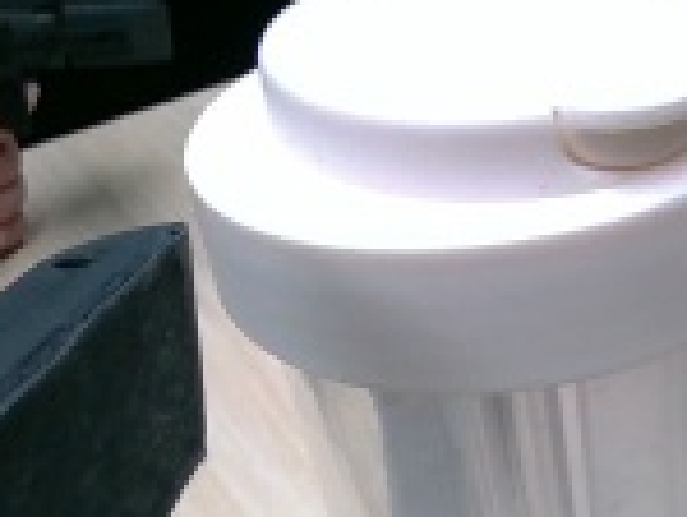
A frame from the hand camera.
Question: What is the depth value of point (394, 330)? Answer in millimetres.
Answer: 110 mm

Question: How much distance separates the camera from point (426, 334)? Answer in millimetres.
Answer: 108 mm

Question: Estimate depth: point (537, 279). Answer in millimetres.
Answer: 102 mm

